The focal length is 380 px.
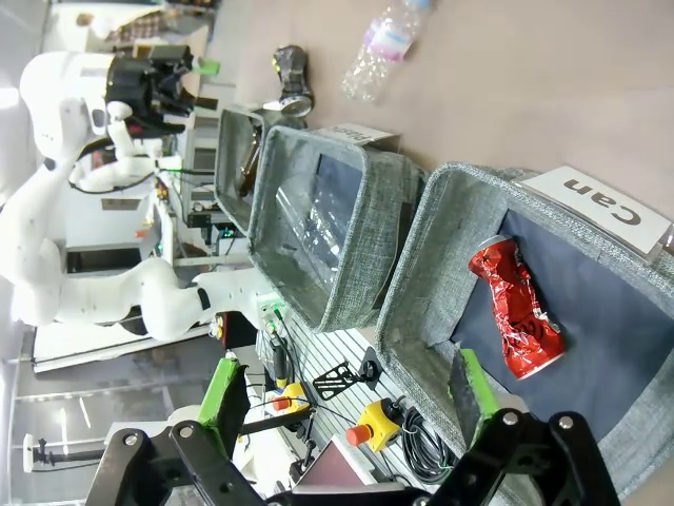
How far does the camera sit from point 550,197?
24.0cm

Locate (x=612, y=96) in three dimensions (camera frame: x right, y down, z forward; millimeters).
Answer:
(229, -136, 240)

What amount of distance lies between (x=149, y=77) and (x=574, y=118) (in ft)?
1.783

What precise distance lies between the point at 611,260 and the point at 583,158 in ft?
0.297

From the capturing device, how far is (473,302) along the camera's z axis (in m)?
0.383

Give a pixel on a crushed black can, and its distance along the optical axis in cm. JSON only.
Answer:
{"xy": [291, 79], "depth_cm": 61.8}

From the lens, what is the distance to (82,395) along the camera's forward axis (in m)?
2.900

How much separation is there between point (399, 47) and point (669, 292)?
38.9 cm

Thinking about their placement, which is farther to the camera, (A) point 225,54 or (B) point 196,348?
(B) point 196,348

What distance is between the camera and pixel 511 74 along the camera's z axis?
0.321m

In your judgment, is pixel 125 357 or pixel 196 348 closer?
pixel 125 357

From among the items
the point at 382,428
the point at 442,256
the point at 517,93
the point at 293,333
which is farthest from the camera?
the point at 293,333

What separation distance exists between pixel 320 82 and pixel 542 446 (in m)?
0.635

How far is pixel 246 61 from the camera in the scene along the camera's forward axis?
88.4 centimetres

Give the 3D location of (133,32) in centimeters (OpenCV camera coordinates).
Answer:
(-260.3, -289.2, 378.6)

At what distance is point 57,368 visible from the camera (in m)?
2.948

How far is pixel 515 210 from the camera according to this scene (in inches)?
12.99

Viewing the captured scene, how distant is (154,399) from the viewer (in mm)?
3377

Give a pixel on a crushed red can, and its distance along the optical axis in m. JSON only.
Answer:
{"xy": [517, 308], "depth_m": 0.302}
